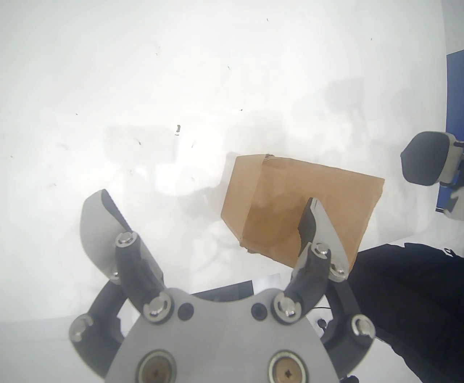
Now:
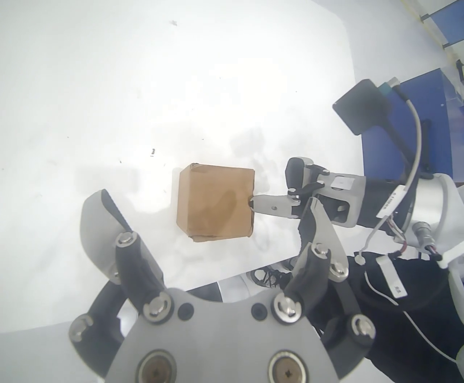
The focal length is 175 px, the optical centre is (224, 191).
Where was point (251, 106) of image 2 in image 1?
[309, 59]
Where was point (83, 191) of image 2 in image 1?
[100, 179]
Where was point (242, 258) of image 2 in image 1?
hidden
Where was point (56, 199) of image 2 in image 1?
[71, 189]
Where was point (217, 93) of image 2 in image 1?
[262, 42]
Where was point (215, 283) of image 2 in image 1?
[249, 281]
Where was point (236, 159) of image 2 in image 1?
[284, 136]
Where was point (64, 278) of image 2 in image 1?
[89, 272]
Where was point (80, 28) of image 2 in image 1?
out of view
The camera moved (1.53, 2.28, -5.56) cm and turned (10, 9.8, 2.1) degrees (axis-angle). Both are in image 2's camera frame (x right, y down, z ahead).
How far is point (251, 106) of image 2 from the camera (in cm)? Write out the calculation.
Same point in image 1: (309, 59)
Lens distortion: too large to triangulate
Depth by eye ≈ 31.2 cm
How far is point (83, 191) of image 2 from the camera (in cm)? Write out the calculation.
Same point in image 1: (100, 179)
Lens distortion: too large to triangulate
Depth by eye ≈ 21.2 cm
